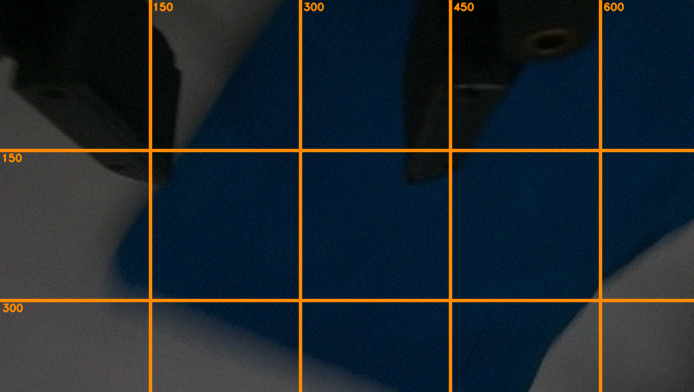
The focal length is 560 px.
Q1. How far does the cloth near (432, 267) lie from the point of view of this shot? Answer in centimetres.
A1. 19.7 cm.

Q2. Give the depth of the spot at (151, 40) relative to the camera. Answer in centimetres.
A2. 8.8 cm.

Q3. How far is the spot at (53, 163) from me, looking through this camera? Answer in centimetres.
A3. 14.5 cm.

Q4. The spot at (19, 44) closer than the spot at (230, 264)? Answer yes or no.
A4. Yes.

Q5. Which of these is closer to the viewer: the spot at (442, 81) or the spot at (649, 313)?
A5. The spot at (442, 81).

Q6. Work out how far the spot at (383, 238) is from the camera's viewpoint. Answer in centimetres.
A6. 18.5 cm.

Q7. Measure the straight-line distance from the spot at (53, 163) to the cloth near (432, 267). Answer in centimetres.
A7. 12.3 cm.

